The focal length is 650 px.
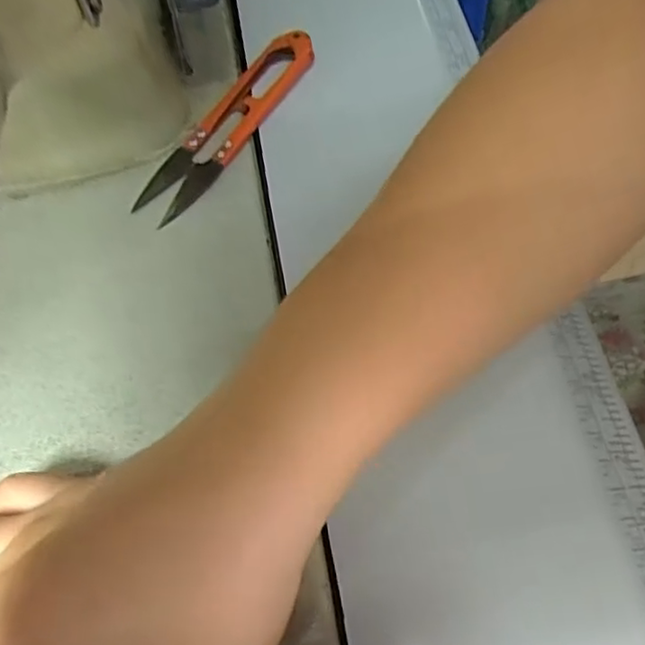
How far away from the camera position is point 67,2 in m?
0.163

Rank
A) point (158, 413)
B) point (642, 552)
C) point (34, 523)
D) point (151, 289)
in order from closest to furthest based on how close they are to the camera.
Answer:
point (34, 523)
point (642, 552)
point (158, 413)
point (151, 289)

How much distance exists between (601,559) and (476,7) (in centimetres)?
71.5

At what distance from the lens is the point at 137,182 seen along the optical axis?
29.4cm

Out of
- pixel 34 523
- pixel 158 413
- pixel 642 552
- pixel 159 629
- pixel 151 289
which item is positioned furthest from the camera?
pixel 151 289

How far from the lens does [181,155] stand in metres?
0.296

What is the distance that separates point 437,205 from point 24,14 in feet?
0.392

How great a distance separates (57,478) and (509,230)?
0.166 m

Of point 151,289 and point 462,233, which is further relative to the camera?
point 151,289

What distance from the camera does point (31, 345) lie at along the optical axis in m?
0.260

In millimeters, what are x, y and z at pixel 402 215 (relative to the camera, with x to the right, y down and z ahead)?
(24, -32, 197)

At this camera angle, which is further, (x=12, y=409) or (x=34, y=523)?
(x=12, y=409)

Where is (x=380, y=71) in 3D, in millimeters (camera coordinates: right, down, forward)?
(32, -137, 354)

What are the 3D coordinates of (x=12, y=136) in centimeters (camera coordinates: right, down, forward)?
(-13.5, -8.1, 28.2)

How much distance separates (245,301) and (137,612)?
0.135m

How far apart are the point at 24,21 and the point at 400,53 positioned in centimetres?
23.8

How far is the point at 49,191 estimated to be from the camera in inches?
11.72

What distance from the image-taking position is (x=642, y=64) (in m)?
0.210

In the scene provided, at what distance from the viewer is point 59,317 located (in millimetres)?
263

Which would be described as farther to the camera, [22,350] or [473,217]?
[22,350]

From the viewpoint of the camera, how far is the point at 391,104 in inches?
14.56

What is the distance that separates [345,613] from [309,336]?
0.310 ft

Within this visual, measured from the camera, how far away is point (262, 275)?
0.891 feet
